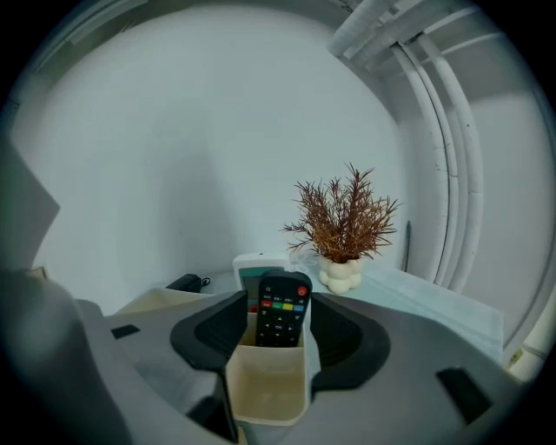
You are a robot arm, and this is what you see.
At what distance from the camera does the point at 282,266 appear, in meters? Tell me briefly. From the viewpoint of this photo, the point at 282,266 is 0.123 m away.
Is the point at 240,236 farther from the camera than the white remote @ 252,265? yes
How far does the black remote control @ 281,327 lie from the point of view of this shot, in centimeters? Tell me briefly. The z-distance from the camera to the black remote control @ 281,327 is 10.3 cm.
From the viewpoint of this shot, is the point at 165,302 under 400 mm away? yes
